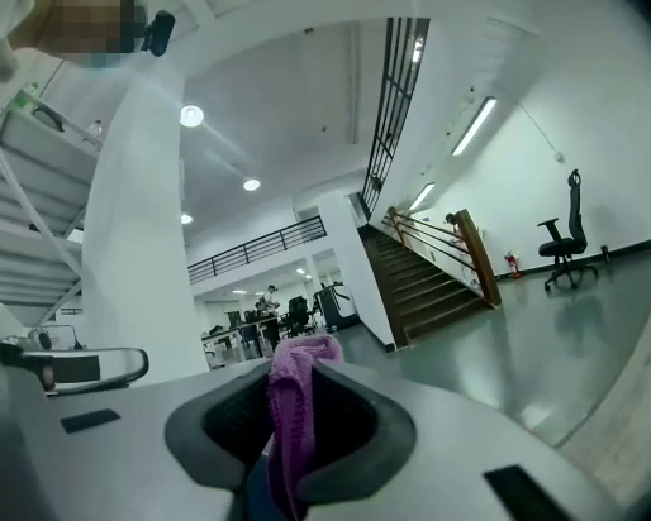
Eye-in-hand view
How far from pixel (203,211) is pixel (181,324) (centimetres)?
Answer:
They're about 704.9 cm apart.
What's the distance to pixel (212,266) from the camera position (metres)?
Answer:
6.174 m, roughly.
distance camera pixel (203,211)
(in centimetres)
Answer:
About 591.0 cm from the camera.
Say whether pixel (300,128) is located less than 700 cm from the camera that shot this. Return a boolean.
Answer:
true
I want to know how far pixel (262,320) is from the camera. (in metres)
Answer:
It's roughly 3.280 m from the lens.
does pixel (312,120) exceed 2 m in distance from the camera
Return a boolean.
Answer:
true
